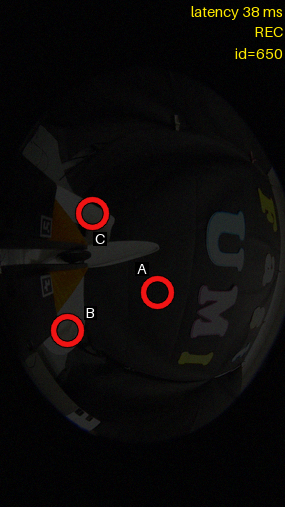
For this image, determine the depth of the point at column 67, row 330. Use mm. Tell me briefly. Looks like 492 mm.
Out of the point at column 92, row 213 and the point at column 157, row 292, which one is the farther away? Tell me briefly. The more distant is the point at column 157, row 292.
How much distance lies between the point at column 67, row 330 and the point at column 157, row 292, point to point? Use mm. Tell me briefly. Somewhere around 617 mm.
